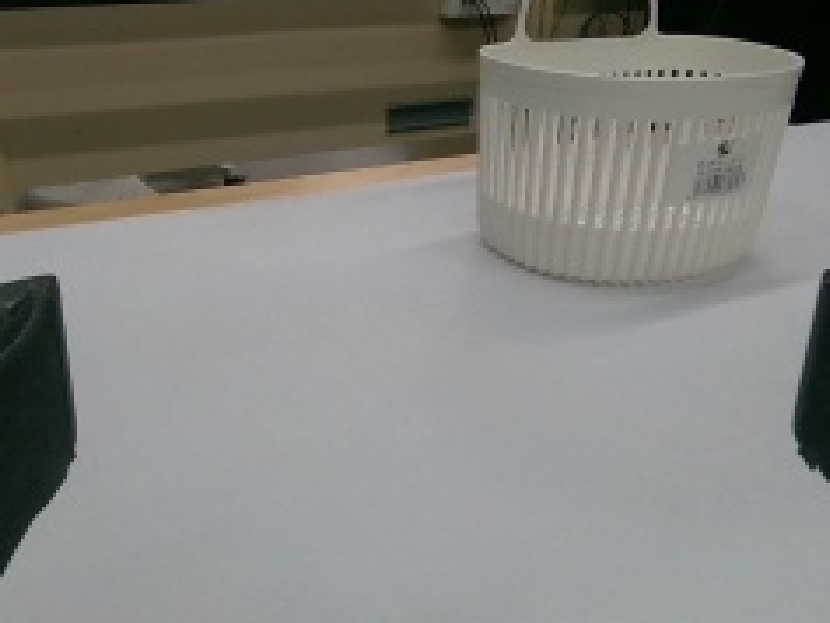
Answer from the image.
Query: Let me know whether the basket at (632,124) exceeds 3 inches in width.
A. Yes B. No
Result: A. Yes
